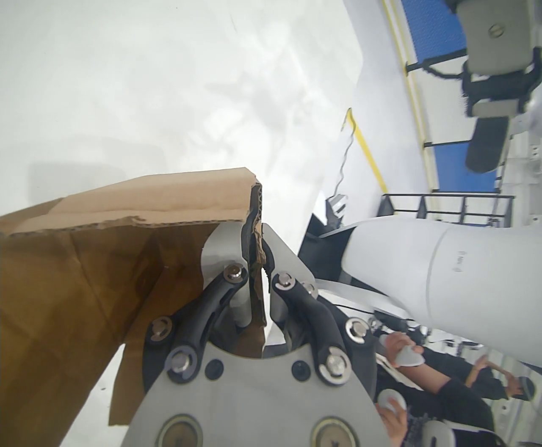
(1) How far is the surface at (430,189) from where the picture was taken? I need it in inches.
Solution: 136.7
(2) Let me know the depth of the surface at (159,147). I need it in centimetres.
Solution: 20.9
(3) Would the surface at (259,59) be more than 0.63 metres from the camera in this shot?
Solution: No
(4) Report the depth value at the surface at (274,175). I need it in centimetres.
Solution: 33.1
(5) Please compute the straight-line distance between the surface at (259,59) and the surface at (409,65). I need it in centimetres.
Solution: 331.3
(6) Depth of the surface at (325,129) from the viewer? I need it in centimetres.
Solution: 41.9
